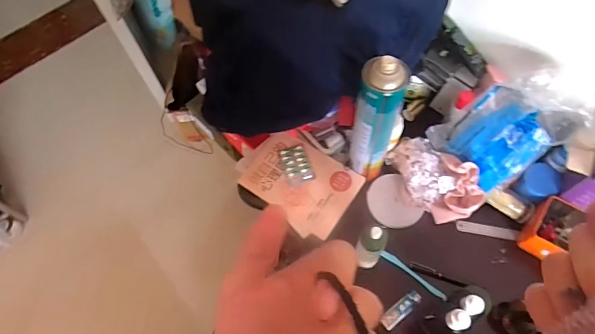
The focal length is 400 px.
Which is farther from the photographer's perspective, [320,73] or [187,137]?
[187,137]

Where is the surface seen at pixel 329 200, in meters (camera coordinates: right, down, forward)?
(0.062, 0.064, 0.762)

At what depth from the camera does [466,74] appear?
2.465 feet

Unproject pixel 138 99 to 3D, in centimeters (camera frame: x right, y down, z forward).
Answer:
(-91.0, -38.8, 227.7)

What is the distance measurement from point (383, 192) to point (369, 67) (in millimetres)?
296

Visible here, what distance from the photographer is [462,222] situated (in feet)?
2.45

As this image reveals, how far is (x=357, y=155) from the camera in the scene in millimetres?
717

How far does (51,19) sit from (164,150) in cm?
89.7

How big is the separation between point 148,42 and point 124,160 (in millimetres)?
853

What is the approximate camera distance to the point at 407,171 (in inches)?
29.40

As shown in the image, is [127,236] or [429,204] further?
[127,236]

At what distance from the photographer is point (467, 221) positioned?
74.0 cm

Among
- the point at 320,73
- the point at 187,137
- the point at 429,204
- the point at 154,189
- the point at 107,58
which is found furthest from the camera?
the point at 154,189

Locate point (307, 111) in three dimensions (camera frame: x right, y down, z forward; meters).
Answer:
(0.019, -0.099, 0.705)

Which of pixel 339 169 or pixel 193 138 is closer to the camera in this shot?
pixel 339 169

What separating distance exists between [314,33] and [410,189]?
0.33 metres

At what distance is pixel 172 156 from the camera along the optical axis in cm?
242.1

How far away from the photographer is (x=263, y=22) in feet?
2.23

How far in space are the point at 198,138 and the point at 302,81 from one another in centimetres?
112.9

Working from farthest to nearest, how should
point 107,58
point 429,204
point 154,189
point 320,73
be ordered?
point 154,189 → point 107,58 → point 429,204 → point 320,73

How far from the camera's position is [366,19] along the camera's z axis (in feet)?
1.99

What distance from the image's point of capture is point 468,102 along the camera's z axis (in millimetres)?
712

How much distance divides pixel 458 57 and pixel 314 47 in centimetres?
29.1
